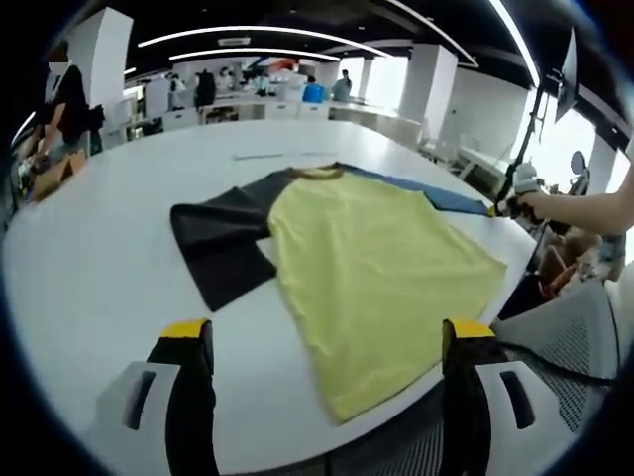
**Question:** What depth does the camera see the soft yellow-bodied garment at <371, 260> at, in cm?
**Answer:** Looks like 26.9 centimeters.

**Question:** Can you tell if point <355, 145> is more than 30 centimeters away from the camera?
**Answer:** yes

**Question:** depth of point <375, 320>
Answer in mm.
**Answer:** It's about 200 millimeters away.

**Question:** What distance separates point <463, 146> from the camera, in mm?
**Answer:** I'd say 2072 millimeters.

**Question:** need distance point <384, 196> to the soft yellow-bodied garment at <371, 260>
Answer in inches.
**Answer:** About 7.3 inches, straight-line.

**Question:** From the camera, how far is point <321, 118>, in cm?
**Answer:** I'd say 230.2 centimeters.

